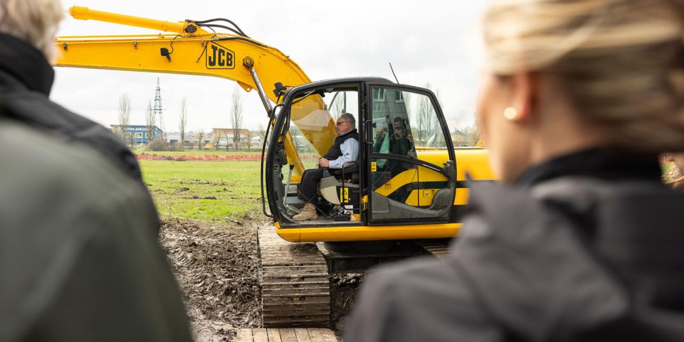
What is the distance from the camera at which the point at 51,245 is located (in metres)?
0.76

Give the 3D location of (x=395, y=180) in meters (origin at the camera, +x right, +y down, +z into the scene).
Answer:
(0.63, 0.11, 7.17)

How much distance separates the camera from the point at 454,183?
24.2ft

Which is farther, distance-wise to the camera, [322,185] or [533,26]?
[322,185]

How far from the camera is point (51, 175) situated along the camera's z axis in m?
0.79

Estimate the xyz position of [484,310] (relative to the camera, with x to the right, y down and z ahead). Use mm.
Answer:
(186, 181, 790)

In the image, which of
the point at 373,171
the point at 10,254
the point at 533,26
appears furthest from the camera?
the point at 373,171

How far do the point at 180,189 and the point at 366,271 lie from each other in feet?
49.2

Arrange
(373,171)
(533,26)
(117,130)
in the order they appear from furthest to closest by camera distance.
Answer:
(117,130) > (373,171) > (533,26)

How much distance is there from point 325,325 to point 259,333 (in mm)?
951

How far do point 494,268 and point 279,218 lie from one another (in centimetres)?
651

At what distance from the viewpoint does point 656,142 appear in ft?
2.89

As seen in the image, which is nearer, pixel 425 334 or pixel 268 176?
pixel 425 334

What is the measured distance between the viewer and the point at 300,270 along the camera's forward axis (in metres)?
7.07

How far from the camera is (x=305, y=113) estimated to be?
7453 millimetres

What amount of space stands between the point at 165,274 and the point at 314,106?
21.4 ft

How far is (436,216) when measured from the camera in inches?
291

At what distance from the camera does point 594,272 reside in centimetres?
76

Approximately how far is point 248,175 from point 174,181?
193 inches

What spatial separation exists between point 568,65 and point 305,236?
6421 mm

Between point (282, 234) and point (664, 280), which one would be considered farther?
point (282, 234)

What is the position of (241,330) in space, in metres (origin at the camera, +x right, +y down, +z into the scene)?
(-1.04, 1.64, 6.26)

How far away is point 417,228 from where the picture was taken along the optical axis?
7391 mm
